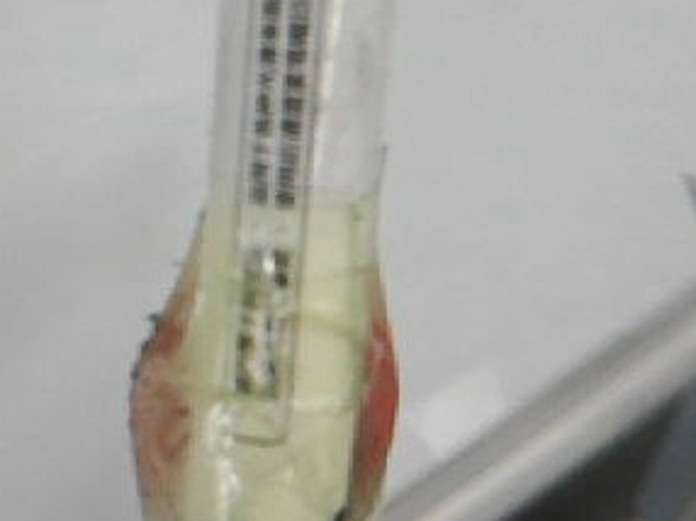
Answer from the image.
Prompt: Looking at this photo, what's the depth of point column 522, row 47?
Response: Approximately 235mm.

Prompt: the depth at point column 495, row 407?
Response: Approximately 257mm.

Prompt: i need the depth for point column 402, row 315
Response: Approximately 239mm.

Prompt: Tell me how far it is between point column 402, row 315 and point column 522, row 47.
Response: Approximately 56mm.

